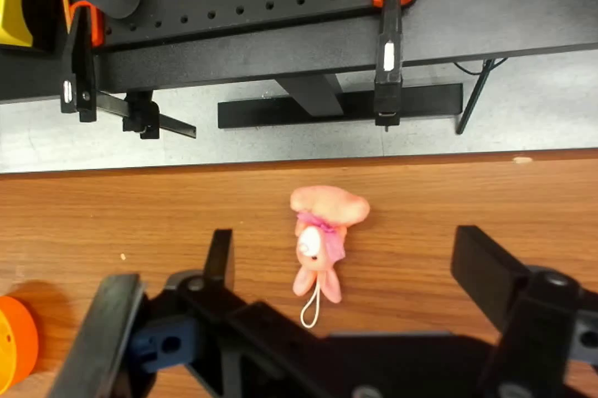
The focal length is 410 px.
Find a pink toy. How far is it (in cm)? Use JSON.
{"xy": [330, 209], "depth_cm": 31.4}
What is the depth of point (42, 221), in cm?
39.5
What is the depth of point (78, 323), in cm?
38.0
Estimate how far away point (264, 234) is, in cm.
34.0
